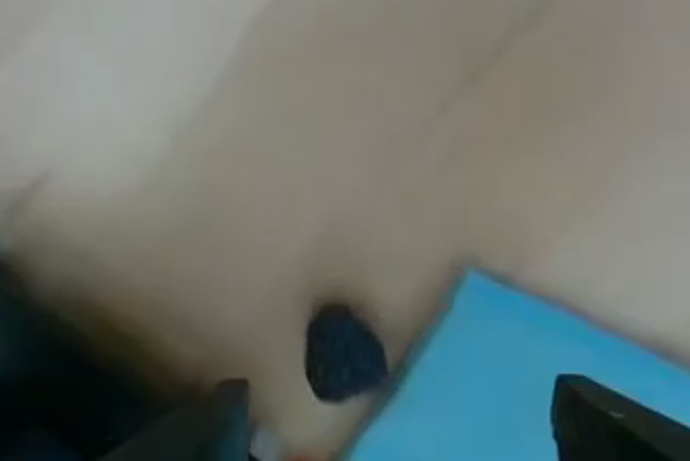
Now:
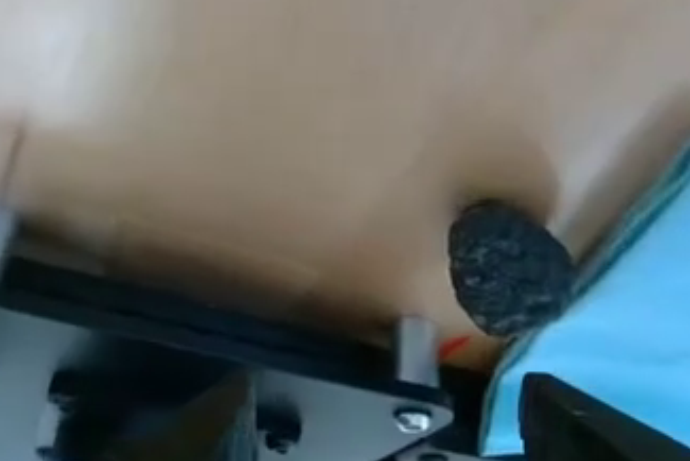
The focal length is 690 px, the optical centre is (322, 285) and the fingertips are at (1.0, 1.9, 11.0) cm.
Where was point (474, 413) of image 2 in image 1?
out of view
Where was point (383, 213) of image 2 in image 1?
[264, 310]
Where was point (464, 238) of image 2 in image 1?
[319, 331]
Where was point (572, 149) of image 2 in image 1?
[390, 281]
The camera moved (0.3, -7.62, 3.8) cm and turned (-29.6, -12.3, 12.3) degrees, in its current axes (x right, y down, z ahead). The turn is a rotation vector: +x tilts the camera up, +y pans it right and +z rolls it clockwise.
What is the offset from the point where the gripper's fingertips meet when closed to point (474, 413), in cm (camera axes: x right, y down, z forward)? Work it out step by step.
Same point in image 1: out of view, so can't triangulate
Depth by eye: about 18.6 cm
Right of the camera = (x - centre x) * depth / focal length = (474 - 322) * 18.6 / 690 = 4.1 cm
Down from the camera = (y - centre y) * depth / focal length = (413 - 285) * 18.6 / 690 = 3.5 cm
From the fingertips = (right, down, depth) - fingertips = (4.1, 3.5, 18.6) - (1.0, 1.9, 11.0) = (3.1, 1.6, 7.6) cm
If I closed now, would that point be between the fingertips? no
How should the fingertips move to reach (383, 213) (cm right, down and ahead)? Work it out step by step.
Same point in image 1: (264, 310)
Lens distortion: small
With the camera's turn undone = (264, 310) rotated by (29.6, 12.3, -12.3) degrees = (382, -77)
Shift in y = -77 - 213 = -290 px
Pixels from centre = -77 - 285 = -362 px
Depth = (focal length * move down - pixels from centre * move ahead) / shift = (690 * (-7.62) - (-362) * 3.8) / (-290) = (-5257.8 - (-1375.6)) / (-290) = -3882.2 / (-290) = 13.4 cm
Right of the camera = (x - centre x) * depth / focal length = (383 - 322) * 13.4 / 690 = 1.2 cm
Down from the camera = (y - centre y) * depth / focal length = (213 - 285) * 13.4 / 690 = -1.4 cm
From the fingertips = (right, down, depth) - fingertips = (1.2, -1.4, 13.4) - (1.0, 1.9, 11.0) = (0.2, -3.3, 2.4) cm
If I closed now, would that point be between the fingertips? no
